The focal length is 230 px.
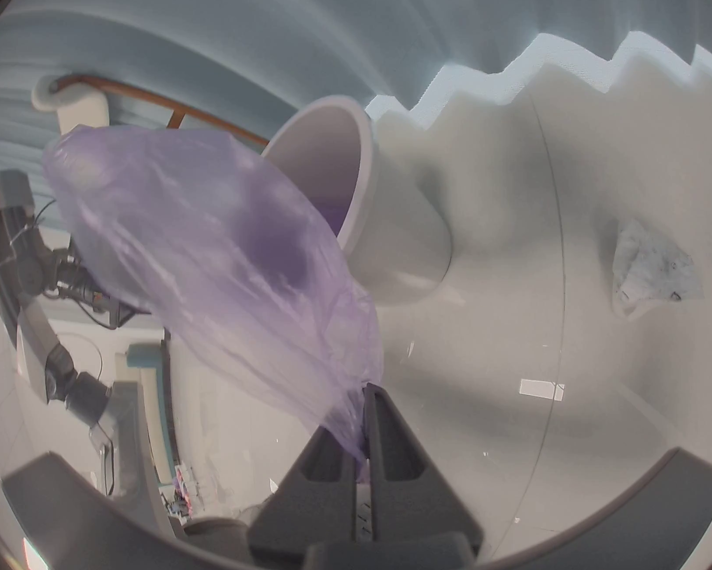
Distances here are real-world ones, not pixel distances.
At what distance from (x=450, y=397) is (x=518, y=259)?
20.9cm

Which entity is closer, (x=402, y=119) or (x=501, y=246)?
(x=501, y=246)

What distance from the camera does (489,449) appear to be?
23.3cm

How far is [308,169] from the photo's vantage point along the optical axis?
0.267 metres

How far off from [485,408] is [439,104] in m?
0.523

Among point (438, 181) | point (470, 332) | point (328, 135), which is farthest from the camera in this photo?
point (438, 181)

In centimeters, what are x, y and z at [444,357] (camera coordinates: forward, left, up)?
(30.1, -12.5, -10.4)

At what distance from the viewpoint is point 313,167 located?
265 millimetres

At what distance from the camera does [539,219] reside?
0.779 ft

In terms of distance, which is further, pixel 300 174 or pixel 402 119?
pixel 402 119

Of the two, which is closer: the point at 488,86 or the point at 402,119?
the point at 488,86

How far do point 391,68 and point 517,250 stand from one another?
0.363 metres

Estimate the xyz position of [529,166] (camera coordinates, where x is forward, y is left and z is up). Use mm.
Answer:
(247, -248, 169)

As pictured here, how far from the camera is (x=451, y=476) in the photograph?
25.4 centimetres

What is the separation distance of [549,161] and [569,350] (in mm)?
253

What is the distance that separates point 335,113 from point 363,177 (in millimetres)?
119

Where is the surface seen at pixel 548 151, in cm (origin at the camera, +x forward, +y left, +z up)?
(22.6, -27.2, 18.8)

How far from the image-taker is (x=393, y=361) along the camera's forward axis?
0.354 metres

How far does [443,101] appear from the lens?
0.344 metres

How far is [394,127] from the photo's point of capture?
1.376 ft

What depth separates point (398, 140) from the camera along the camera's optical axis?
0.411 meters

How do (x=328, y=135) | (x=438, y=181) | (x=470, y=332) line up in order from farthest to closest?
1. (x=438, y=181)
2. (x=470, y=332)
3. (x=328, y=135)

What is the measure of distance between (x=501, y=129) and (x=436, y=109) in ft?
0.480
